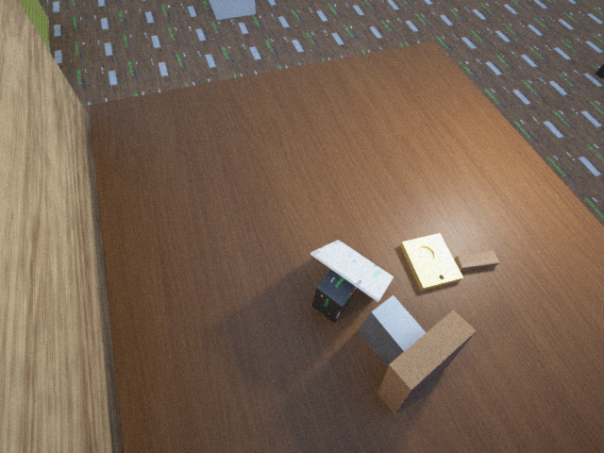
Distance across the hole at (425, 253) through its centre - 4.1 centimeters
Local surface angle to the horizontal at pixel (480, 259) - 0°
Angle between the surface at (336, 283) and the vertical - 90°
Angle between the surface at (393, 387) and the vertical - 0°
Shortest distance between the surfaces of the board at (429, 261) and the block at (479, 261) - 0.8 centimeters
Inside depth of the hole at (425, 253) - 0.5 centimeters
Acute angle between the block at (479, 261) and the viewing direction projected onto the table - 76°
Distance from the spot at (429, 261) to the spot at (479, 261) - 11.7 centimeters
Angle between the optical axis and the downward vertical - 31°
